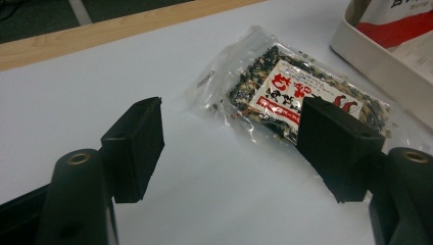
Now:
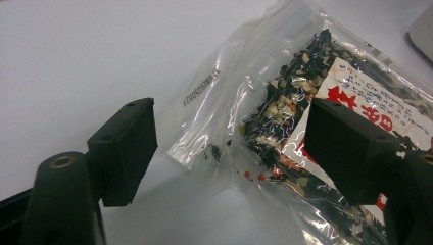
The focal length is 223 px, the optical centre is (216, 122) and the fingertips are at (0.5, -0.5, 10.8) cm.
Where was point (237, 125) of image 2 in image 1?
[225, 93]
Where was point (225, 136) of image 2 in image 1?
[219, 98]
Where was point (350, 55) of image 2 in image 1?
[289, 58]
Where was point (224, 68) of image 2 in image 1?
[216, 69]
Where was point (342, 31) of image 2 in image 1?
[285, 46]
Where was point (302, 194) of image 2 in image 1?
[259, 121]
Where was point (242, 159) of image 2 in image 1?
[229, 109]
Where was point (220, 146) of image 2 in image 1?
[217, 103]
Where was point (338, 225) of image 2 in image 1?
[277, 133]
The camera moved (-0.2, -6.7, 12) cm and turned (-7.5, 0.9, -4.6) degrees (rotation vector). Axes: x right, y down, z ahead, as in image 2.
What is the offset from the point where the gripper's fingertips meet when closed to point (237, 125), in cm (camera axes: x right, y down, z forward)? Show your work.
Same point in image 1: (225, 93)
Lens distortion: small
Corrected for the turn = (225, 93) rotated by (7.5, -0.9, 4.6) degrees = (225, 63)
Shift in y = 63 - 125 = -62 px
Pixels from centre = 63 - 122 = -59 px
Depth = (focal length · move down - pixels from centre · move ahead) / shift = (223 · (-6.7) - (-59) · 12) / (-62) = (-1494.1 - (-708)) / (-62) = -786.1 / (-62) = 12.7 cm
Right of the camera = (x - centre x) · depth / focal length = (237 - 216) · 12.7 / 223 = 1.2 cm
Down from the camera = (y - centre y) · depth / focal length = (125 - 122) · 12.7 / 223 = 0.2 cm
From the fingertips = (right, down, depth) - fingertips = (1.2, 0.2, 12.7) - (0.5, -0.5, 10.8) = (0.7, 0.7, 1.9) cm
Between the fingers? no
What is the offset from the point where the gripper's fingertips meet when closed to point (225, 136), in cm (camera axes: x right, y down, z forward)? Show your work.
Same point in image 1: (219, 98)
Lens distortion: small
Corrected for the turn = (219, 98) rotated by (7.5, -0.9, 4.6) degrees = (219, 68)
Shift in y = 68 - 136 = -68 px
Pixels from centre = 68 - 122 = -54 px
Depth = (focal length · move down - pixels from centre · move ahead) / shift = (223 · (-6.7) - (-54) · 12) / (-68) = (-1494.1 - (-648)) / (-68) = -846.1 / (-68) = 12.4 cm
Right of the camera = (x - centre x) · depth / focal length = (225 - 216) · 12.4 / 223 = 0.5 cm
Down from the camera = (y - centre y) · depth / focal length = (136 - 122) · 12.4 / 223 = 0.8 cm
From the fingertips = (right, down, depth) - fingertips = (0.5, 0.8, 12.4) - (0.5, -0.5, 10.8) = (0.0, 1.3, 1.6) cm
Between the fingers? maybe
